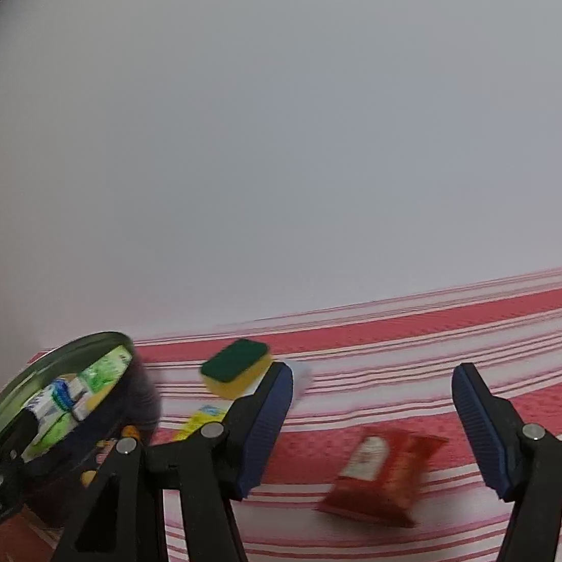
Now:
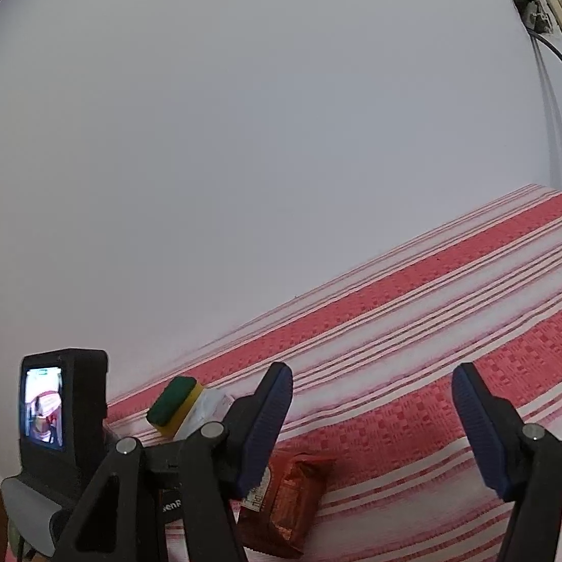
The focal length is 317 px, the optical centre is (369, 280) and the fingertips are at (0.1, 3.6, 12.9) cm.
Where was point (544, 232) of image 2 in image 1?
out of view
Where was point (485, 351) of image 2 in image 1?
[516, 393]
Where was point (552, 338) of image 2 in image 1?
out of view
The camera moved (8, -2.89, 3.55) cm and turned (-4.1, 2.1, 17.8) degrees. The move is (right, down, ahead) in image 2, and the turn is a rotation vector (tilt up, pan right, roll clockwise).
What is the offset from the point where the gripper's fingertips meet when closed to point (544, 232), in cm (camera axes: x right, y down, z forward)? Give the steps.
In image 1: out of view, so can't triangulate
Estimated depth ~ 29.9 cm
Right of the camera ~ 18.7 cm
Down from the camera ~ -5.2 cm
From the fingertips = (right, down, depth) - fingertips = (18.7, -5.2, 29.9) - (0.1, 3.6, 12.9) = (18.6, -8.8, 17.0) cm
Between the fingers? no
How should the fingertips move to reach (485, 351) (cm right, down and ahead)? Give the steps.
In image 1: (516, 393)
Lens distortion: too large to triangulate
Estimated depth ~ 20.6 cm
Right of the camera ~ 8.1 cm
Down from the camera ~ 5.0 cm
From the fingertips = (right, down, depth) - fingertips = (8.1, 5.0, 20.6) - (0.1, 3.6, 12.9) = (8.0, 1.4, 7.7) cm
Between the fingers? no
